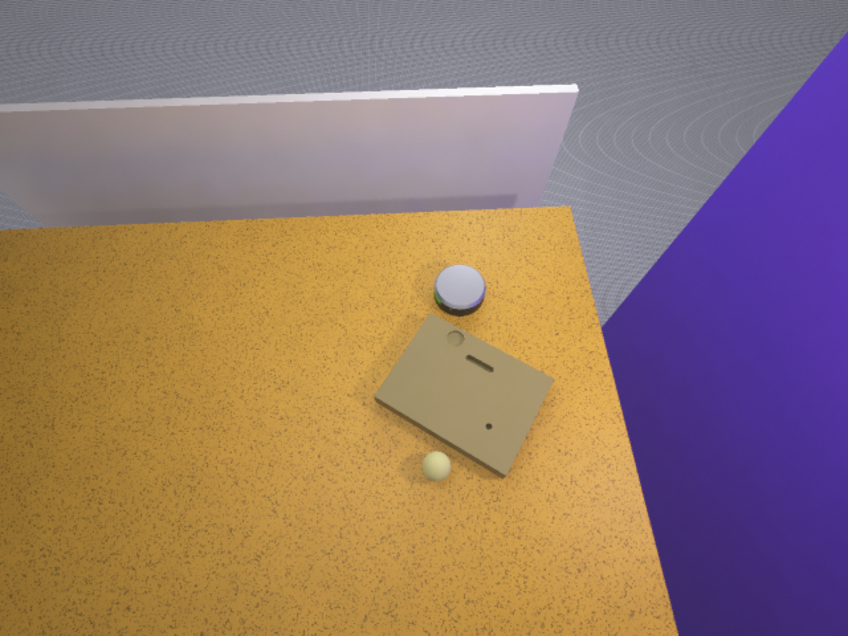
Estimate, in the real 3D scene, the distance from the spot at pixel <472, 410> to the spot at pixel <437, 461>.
0.089 m
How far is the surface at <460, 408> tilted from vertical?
90 deg
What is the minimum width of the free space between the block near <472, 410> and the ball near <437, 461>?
0.016 m
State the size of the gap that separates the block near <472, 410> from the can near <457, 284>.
0.024 m
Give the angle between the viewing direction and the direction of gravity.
26 deg
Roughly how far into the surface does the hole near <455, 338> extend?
0.006 m
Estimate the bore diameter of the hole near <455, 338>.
0.027 m
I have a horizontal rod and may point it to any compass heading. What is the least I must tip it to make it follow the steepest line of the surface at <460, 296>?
0 deg
